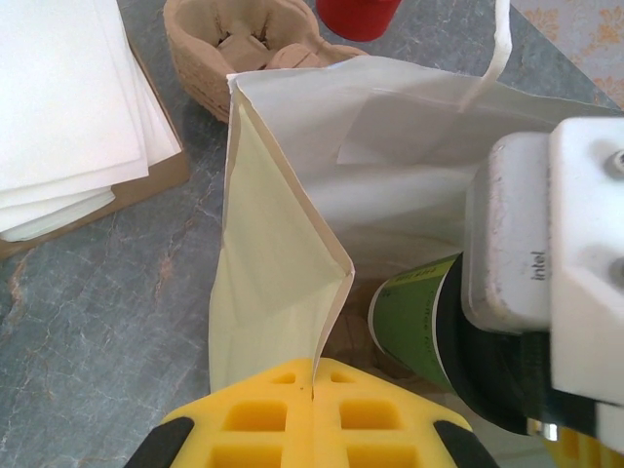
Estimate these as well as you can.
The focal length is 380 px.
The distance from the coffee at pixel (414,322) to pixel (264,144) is 13.2 centimeters.
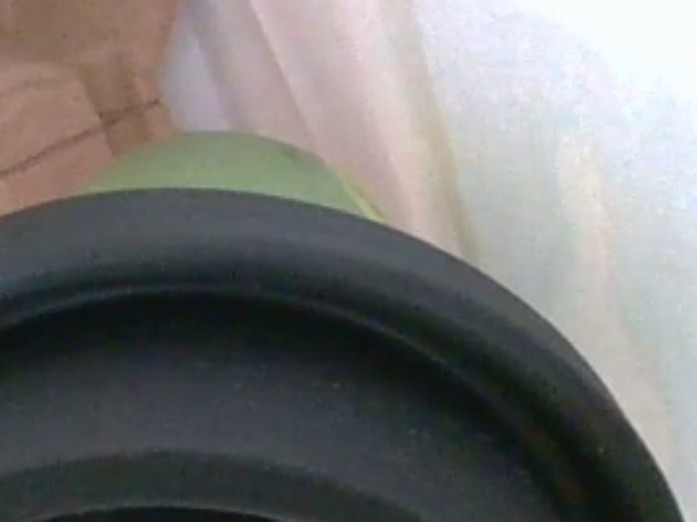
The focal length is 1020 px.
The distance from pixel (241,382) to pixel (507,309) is 2.2 centimeters.
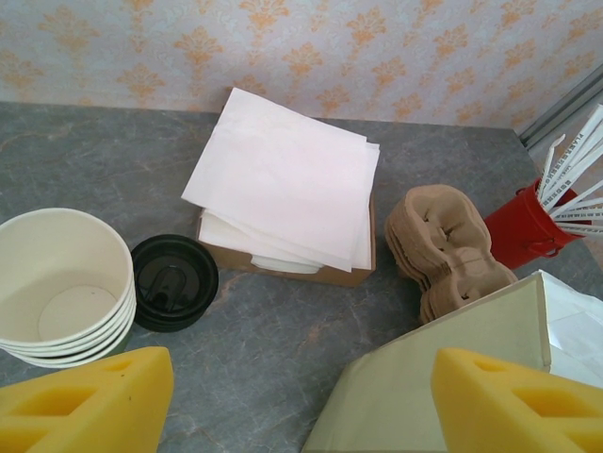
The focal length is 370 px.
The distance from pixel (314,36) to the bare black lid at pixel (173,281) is 36.1 centimeters.
